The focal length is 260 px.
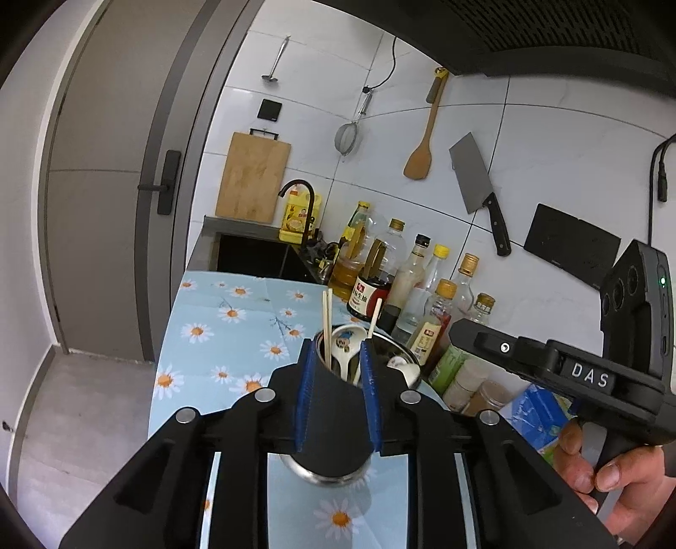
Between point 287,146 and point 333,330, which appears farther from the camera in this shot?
point 287,146

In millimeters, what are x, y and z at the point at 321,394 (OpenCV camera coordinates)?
(-15, 93, 202)

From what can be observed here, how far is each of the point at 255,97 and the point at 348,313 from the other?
93.8 cm

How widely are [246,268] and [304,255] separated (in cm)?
27.5

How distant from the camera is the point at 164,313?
3.651 feet

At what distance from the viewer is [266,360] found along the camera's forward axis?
41.3cm

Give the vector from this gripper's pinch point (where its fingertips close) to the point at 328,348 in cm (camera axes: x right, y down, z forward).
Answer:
(-1.0, 2.8, 11.3)

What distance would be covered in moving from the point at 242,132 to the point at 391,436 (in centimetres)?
114.2

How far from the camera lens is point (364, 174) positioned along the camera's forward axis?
90.4cm

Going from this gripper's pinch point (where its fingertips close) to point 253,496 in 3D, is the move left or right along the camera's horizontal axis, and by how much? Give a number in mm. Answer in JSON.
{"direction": "left", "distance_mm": 20}

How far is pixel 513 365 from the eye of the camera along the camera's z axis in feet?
0.41

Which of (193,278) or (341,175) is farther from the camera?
(341,175)

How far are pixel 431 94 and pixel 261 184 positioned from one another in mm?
754

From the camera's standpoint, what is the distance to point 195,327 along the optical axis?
423 mm

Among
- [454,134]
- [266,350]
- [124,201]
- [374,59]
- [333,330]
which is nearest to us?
[333,330]

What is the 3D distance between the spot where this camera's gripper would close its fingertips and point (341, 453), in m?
0.16

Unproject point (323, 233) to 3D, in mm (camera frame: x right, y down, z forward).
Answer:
(-76, -226, 1187)

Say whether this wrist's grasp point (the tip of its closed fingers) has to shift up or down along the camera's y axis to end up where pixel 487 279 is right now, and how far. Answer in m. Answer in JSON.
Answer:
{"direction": "up", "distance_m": 0.041}

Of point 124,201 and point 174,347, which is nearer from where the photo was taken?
point 174,347

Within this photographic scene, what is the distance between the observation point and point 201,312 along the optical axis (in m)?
0.47

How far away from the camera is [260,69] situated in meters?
0.78

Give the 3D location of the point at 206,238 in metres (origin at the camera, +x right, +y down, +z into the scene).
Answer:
(-0.498, -0.166, 0.878)

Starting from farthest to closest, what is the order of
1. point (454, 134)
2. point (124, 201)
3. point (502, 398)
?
point (124, 201) → point (454, 134) → point (502, 398)

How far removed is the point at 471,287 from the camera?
0.48 meters

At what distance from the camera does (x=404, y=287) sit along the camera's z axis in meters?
0.57

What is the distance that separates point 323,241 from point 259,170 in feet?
1.38

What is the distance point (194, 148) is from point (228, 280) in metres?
0.67
